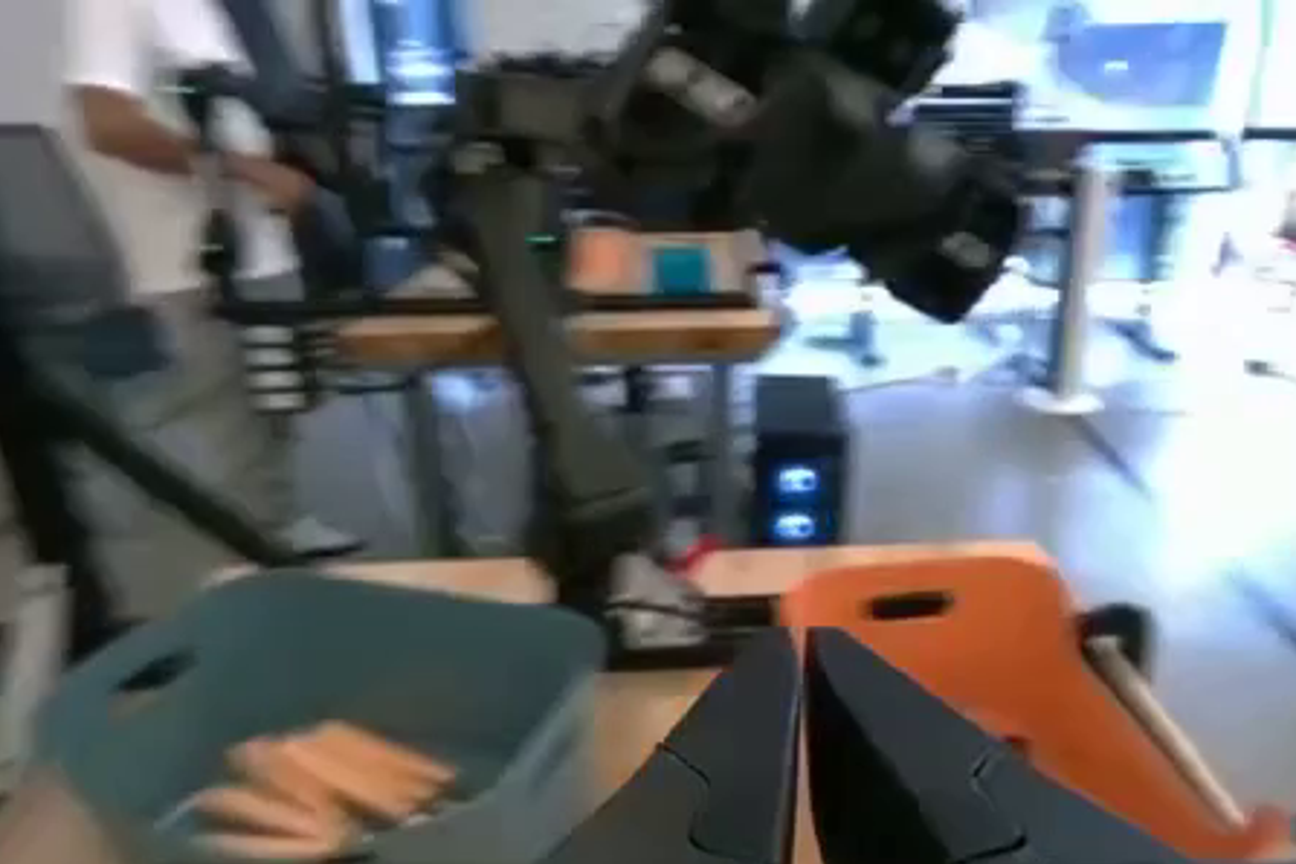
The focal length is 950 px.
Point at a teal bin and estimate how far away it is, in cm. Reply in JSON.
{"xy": [453, 671], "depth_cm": 60.1}
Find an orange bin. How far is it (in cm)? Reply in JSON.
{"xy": [961, 619], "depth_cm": 62.9}
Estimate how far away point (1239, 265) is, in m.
4.712
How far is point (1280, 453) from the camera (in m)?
3.470
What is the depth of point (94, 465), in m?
0.662
